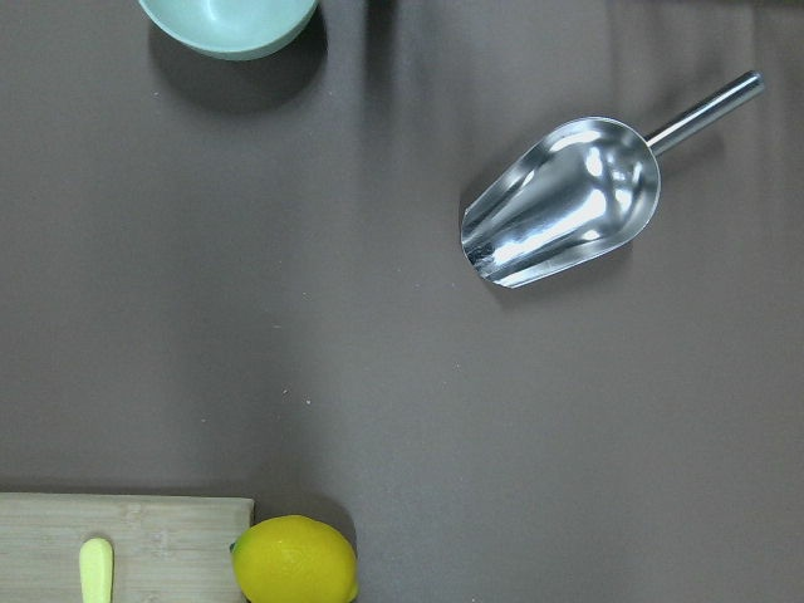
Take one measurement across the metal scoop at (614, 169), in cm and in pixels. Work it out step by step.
Real size ≈ 8.9 cm
Edge pixels: (592, 117), (641, 229)
Size in pixels = √((641 - 592)² + (229 - 117)²) = 122 px
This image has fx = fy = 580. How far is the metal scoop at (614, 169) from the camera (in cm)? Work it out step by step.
Depth = focal length · real size / size in pixels = 580 · 8.9 / 122 = 42.3 cm
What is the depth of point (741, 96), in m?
0.41
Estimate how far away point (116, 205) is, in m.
0.44
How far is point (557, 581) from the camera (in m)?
0.45
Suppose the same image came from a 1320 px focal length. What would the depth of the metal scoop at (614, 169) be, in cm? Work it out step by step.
Depth = focal length · real size / size in pixels = 1320 · 8.9 / 122 = 96.3 cm
